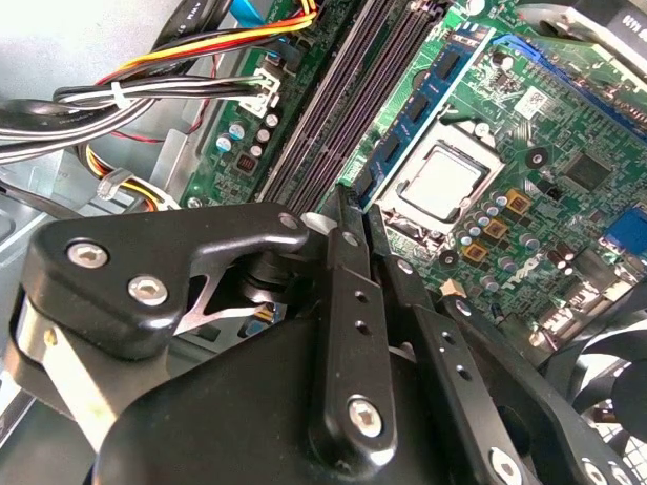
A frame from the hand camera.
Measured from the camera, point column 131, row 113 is 16.4 centimeters away.
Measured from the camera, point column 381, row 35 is 18.8 centimeters away.
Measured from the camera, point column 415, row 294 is 11.7 centimeters away.
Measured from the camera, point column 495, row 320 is 28.0 centimeters away.
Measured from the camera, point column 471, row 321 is 11.6 centimeters away.
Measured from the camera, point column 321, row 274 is 11.1 centimeters away.
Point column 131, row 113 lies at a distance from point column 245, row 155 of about 6.3 centimeters.
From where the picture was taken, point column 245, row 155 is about 21.6 centimeters away.
